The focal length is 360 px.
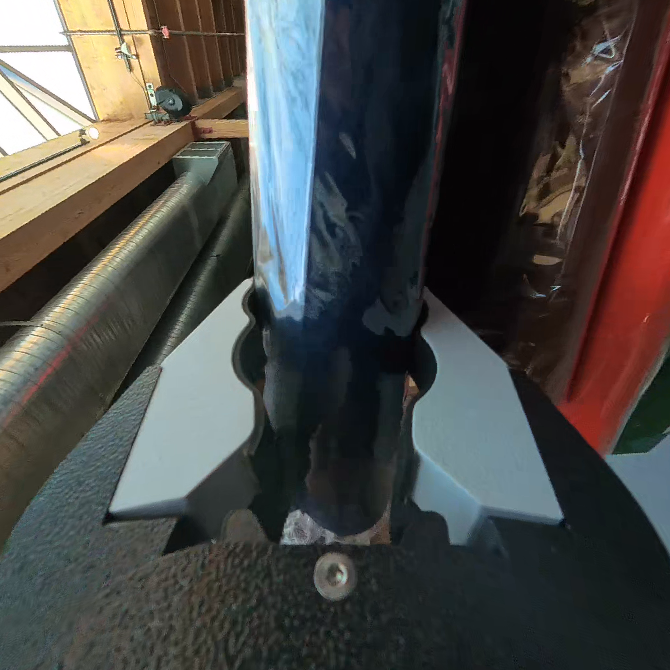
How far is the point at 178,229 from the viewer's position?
3306 mm

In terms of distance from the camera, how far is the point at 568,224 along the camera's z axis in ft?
0.435

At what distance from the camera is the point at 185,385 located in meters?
0.086

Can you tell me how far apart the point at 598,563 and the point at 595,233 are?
0.117 metres

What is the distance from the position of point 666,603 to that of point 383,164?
0.089m

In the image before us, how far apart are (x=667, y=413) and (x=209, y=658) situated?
275 mm

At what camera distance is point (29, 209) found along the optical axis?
2127 millimetres

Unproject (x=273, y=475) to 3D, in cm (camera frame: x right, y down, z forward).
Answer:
(-2.1, 4.6, 12.1)

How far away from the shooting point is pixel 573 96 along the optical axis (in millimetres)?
116

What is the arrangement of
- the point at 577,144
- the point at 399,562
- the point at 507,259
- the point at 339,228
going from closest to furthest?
1. the point at 399,562
2. the point at 339,228
3. the point at 577,144
4. the point at 507,259

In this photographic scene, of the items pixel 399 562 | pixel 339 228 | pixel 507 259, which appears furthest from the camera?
pixel 507 259

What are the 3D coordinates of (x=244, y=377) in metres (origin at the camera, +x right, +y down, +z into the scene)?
(-0.023, 0.011, 0.093)

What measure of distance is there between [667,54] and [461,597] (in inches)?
6.25

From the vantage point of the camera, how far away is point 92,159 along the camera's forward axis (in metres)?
3.000

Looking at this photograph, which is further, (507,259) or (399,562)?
(507,259)

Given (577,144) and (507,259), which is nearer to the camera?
(577,144)

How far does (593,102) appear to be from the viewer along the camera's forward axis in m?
0.115

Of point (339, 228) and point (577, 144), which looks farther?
point (577, 144)

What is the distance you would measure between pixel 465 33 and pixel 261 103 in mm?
87

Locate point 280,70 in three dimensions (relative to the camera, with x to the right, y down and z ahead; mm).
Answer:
(-12, -57, 76)

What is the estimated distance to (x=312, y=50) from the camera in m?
0.071

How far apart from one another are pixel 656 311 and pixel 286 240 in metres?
0.150

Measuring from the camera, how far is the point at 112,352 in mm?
2317
